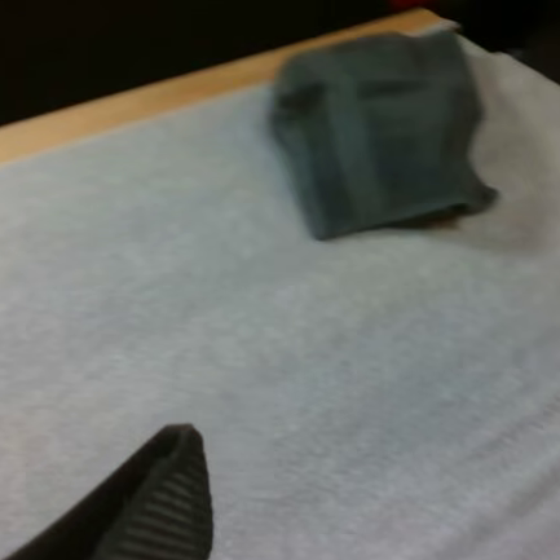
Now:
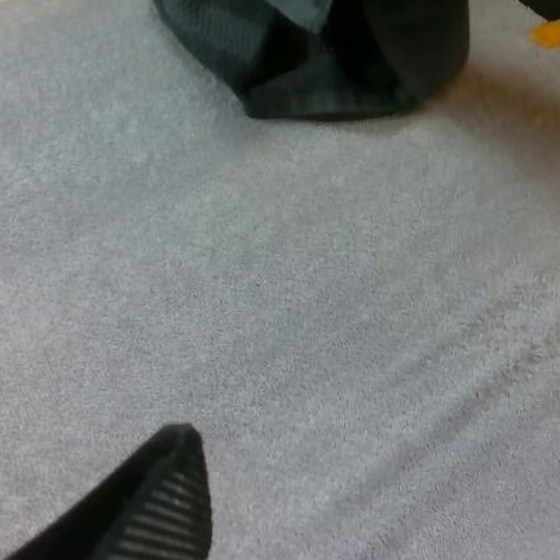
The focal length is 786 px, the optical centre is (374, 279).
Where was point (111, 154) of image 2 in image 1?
[224, 250]
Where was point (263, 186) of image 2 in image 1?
[355, 277]
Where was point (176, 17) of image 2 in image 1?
[286, 134]
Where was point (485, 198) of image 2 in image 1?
out of view
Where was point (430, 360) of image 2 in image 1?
[508, 438]
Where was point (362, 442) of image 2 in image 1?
[439, 513]
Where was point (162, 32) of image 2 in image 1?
[274, 148]
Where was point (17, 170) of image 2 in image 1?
[144, 263]
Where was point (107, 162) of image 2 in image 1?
[221, 256]
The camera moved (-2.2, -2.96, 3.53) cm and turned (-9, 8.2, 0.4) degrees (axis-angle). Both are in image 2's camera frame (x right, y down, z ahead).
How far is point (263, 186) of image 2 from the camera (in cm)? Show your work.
Same point in image 1: (355, 277)
Lens distortion: small
With the camera's turn undone = (355, 277) rotated by (9, -8.2, -0.4) degrees = (240, 152)
Disparity in y = 152 - 186 = -34 px
Pixels from centre = 152 - 279 = -127 px
Depth = (focal length × move down - pixels from centre × move ahead) / disparity = (786 × (-2.96) - (-127) × 3.53) / (-34) = (-2326.56 - (-448.31)) / (-34) = -1878.25 / (-34) = 55.2 cm
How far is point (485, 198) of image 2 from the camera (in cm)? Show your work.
Same point in image 1: out of view, so can't triangulate
Depth ≈ 58.0 cm
